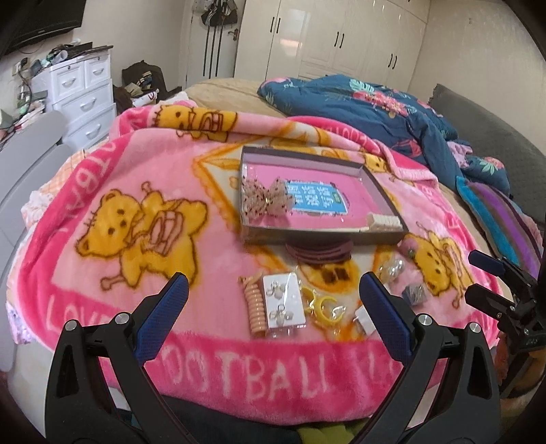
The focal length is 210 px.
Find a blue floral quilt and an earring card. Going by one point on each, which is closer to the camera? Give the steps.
Blue floral quilt: pixel (358, 102), depth ≈ 62.0 cm
Earring card: pixel (283, 304), depth ≈ 21.5 cm
Comparison: 21.5 < 62.0
Closer: earring card
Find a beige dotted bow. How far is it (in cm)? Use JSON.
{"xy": [266, 198], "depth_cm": 33.7}
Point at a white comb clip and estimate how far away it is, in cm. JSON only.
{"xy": [382, 222], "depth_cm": 32.9}
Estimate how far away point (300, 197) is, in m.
0.386
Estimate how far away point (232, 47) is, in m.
2.252
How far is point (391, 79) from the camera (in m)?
2.077
